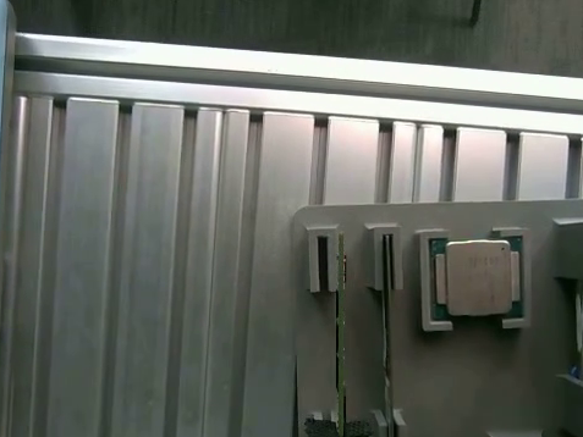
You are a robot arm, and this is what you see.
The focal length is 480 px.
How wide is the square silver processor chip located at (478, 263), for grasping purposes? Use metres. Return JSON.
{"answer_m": 0.038}
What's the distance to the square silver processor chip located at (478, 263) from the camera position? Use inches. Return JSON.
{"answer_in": 11.0}
